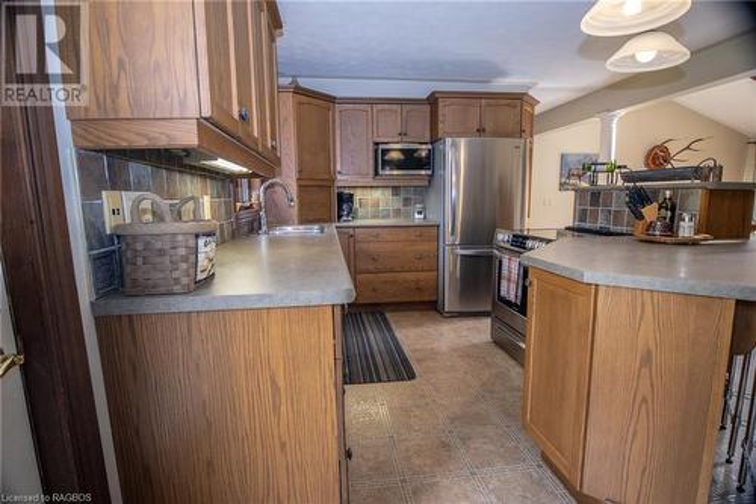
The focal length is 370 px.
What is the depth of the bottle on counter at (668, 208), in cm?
196.5
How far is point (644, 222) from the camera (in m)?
1.91
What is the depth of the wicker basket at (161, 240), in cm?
91.3
